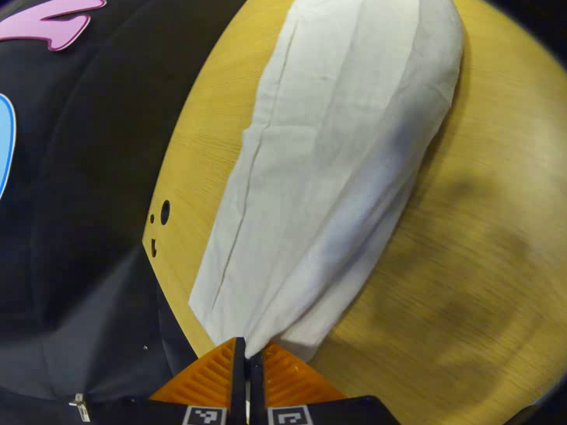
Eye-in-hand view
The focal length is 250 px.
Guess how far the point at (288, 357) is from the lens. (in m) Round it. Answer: 0.11 m
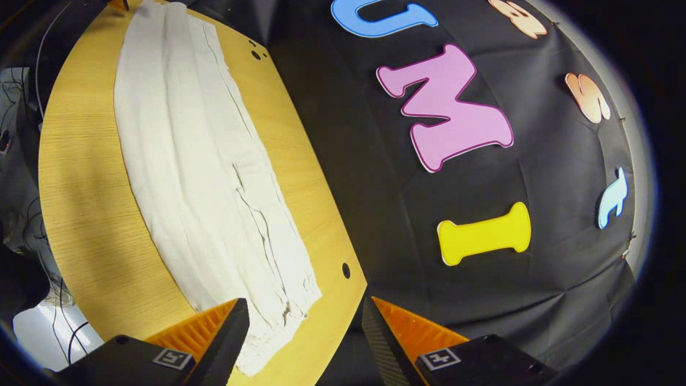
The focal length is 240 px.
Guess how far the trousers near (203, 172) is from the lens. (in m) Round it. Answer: 0.30 m
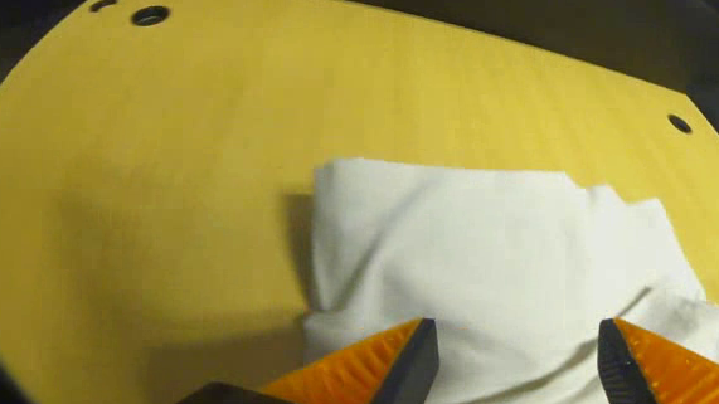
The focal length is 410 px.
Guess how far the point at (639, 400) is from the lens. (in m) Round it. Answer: 0.07 m
